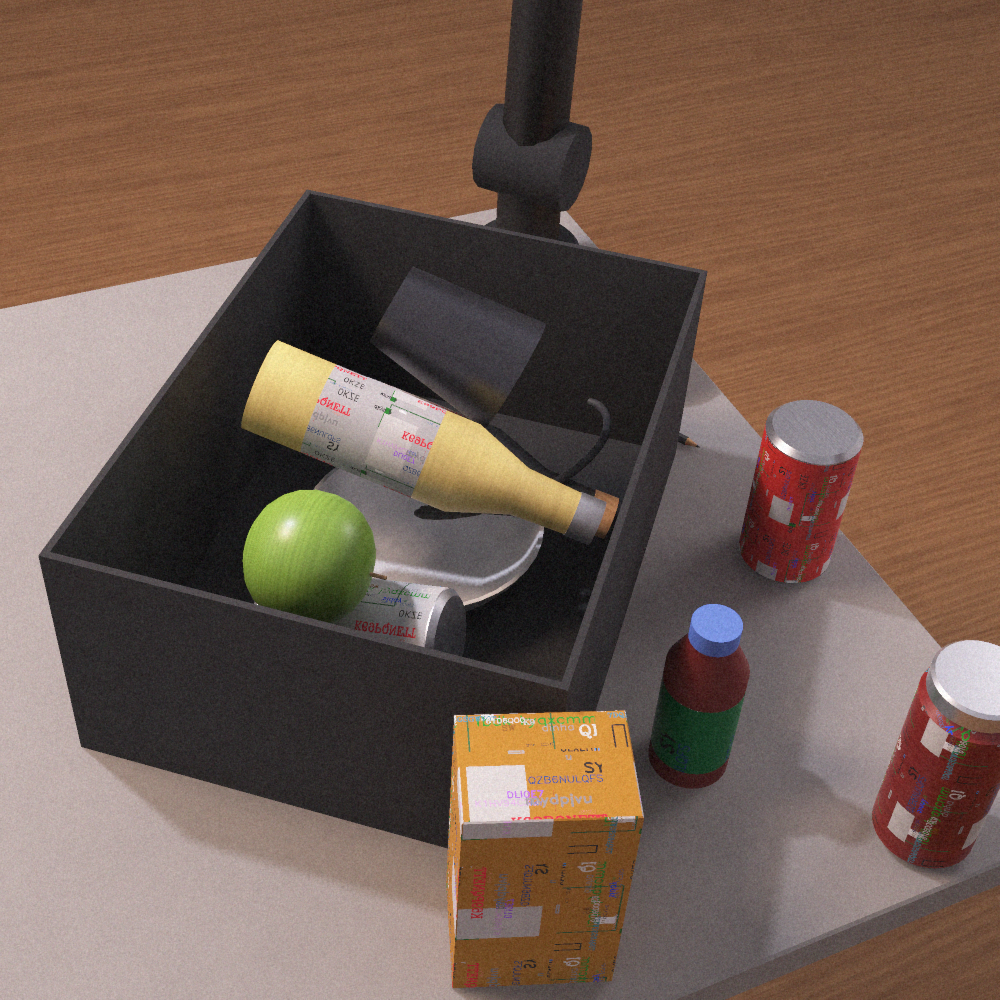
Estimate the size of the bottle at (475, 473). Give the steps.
Physical size: about 23.1 cm
Edges: (254, 382), (599, 524)
Size in pixels = sqrt((599 - 254)^2 + (524 - 382)^2) = 373 px
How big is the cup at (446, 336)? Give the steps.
Physical size: about 9.5 cm
Edges: (390, 304), (518, 377)
Size in pixels = sqrt((518 - 390)^2 + (377 - 304)^2) = 147 px
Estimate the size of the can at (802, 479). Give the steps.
Physical size: about 13.2 cm
Edges: (777, 581), (822, 402)
Size in pixels = sqrt((822 - 777)^2 + (581 - 402)^2) = 185 px
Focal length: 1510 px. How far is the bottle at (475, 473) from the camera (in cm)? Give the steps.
Depth = focal length * physical size / size in pixels = 1510 * 23.1 / 373 = 93.5 cm
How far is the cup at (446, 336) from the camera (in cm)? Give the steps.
Depth = focal length * physical size / size in pixels = 1510 * 9.5 / 147 = 97.6 cm
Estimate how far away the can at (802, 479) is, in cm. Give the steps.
Depth = focal length * physical size / size in pixels = 1510 * 13.2 / 185 = 107.7 cm
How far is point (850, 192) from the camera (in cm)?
283.7
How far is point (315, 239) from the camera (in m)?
1.136
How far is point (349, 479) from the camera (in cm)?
108.1
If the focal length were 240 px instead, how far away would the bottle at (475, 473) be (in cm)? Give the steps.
Depth = focal length * physical size / size in pixels = 240 * 23.1 / 373 = 14.9 cm
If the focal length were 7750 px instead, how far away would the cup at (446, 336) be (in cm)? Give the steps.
Depth = focal length * physical size / size in pixels = 7750 * 9.5 / 147 = 500.9 cm
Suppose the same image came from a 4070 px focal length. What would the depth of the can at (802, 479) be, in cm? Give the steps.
Depth = focal length * physical size / size in pixels = 4070 * 13.2 / 185 = 290.4 cm
